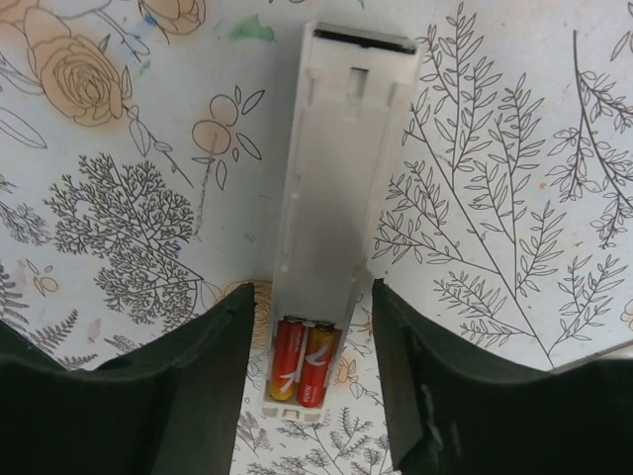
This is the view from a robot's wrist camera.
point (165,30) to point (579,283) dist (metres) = 0.169
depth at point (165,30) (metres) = 0.111
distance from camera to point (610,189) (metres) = 0.129
